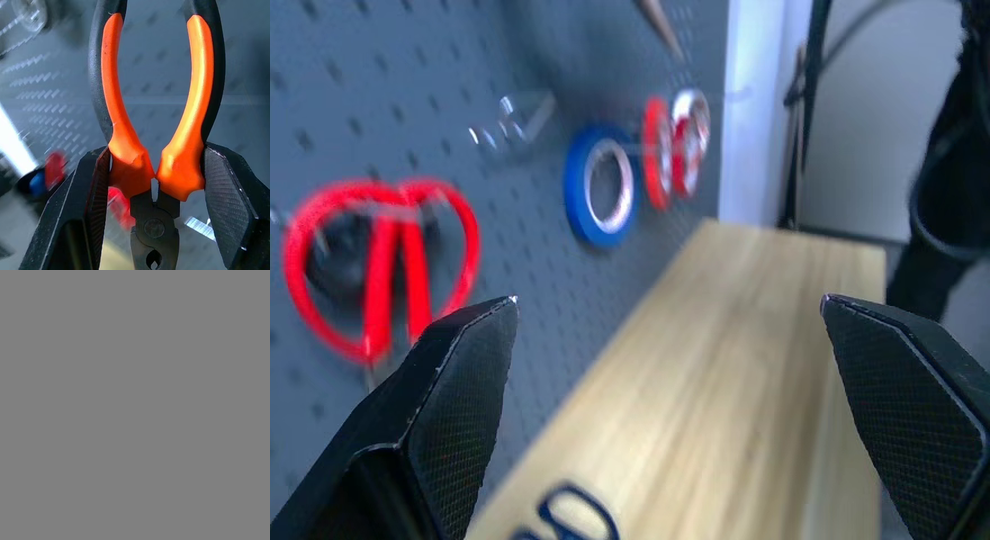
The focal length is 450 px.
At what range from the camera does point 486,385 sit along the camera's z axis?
3.29 inches

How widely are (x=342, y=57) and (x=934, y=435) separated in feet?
0.821

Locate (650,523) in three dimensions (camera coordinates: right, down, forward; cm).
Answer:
(1.6, 19.0, 33.3)

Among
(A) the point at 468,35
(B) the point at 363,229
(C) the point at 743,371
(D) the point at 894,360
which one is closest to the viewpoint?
(D) the point at 894,360

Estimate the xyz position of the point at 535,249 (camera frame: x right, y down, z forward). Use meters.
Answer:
(-0.075, -0.020, 0.352)

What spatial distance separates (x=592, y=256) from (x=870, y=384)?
37.4 cm

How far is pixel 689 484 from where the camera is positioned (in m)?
0.356

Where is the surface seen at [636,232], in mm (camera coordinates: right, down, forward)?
(9, -51, 543)

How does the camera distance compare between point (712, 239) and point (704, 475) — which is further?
point (712, 239)

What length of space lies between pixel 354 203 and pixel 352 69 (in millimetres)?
68

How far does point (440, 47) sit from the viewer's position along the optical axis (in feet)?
0.778

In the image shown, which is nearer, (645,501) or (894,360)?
(894,360)

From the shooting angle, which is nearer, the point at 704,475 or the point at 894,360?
the point at 894,360

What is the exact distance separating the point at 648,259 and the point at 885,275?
1.053 ft

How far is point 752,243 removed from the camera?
68.3 centimetres

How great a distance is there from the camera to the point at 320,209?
0.176 metres

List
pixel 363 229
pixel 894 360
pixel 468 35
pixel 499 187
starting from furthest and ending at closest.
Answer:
pixel 499 187 > pixel 468 35 > pixel 363 229 > pixel 894 360

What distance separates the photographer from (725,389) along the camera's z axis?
0.436 m

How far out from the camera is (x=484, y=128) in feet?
0.897

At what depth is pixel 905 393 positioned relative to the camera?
7.3 centimetres

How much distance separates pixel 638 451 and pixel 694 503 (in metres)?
0.065

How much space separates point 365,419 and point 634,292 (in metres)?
0.512

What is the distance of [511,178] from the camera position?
307mm
